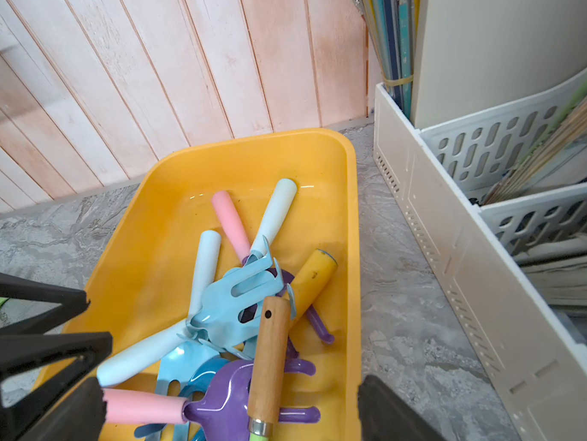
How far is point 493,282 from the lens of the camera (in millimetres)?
196

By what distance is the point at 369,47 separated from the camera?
1.304 feet

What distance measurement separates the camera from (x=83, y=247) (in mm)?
404

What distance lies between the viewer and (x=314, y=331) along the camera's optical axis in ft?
0.85

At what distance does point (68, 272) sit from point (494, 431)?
0.50 metres

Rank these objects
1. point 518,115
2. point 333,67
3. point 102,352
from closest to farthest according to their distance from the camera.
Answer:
point 102,352, point 518,115, point 333,67

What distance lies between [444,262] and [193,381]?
224 millimetres

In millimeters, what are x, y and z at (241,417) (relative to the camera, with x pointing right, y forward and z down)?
(-39, 206, 137)

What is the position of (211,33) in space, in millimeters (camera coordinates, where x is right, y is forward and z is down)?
(-109, 368, -228)

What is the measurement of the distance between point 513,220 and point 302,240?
16.6 cm

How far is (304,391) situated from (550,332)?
0.502 ft

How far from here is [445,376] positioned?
23.2 centimetres

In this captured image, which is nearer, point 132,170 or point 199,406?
point 199,406

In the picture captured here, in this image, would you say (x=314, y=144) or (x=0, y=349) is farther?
(x=314, y=144)

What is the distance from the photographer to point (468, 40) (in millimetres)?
225

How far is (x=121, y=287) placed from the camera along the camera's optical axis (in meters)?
0.28

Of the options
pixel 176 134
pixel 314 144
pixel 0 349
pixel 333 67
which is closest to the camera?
pixel 0 349

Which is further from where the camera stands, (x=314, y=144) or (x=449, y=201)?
(x=314, y=144)

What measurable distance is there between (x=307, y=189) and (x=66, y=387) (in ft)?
0.95

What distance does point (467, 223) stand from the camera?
207mm

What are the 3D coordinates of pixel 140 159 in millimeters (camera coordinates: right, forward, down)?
(-288, 492, -107)

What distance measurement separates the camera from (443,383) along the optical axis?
229 millimetres

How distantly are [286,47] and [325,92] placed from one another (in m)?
0.08
